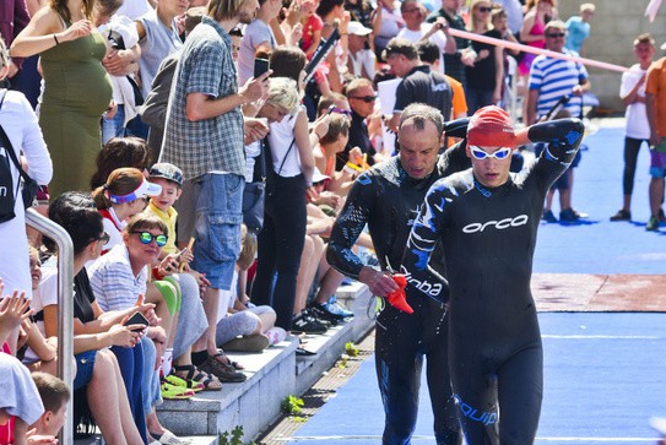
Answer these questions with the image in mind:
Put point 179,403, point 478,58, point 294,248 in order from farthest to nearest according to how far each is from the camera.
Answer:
point 478,58, point 294,248, point 179,403

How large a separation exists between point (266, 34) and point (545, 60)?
14.3 metres

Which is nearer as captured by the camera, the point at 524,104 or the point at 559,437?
the point at 559,437

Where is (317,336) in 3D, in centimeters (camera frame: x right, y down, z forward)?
(-11, 80, 2289)

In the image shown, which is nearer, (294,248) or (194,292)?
(194,292)

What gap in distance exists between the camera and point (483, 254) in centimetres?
1400

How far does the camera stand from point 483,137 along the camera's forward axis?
550 inches

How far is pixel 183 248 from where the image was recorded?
724 inches

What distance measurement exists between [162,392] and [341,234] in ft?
7.72

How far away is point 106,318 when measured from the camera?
48.2 feet

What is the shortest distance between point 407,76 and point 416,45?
4.54 feet

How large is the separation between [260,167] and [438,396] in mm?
5747

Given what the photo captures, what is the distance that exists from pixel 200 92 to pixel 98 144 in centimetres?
66

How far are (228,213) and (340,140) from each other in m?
5.36

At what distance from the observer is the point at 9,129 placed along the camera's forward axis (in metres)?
13.8

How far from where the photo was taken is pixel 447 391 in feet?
48.8

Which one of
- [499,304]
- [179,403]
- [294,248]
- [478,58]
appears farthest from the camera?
[478,58]

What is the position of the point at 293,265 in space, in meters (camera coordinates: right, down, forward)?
(-0.26, 0.28, 21.37)

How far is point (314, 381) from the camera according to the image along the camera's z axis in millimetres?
22223

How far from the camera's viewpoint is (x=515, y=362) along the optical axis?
45.6ft

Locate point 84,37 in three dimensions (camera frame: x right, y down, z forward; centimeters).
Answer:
(-135, -100, 1760)

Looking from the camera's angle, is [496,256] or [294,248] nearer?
[496,256]

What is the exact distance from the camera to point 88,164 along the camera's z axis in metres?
17.8
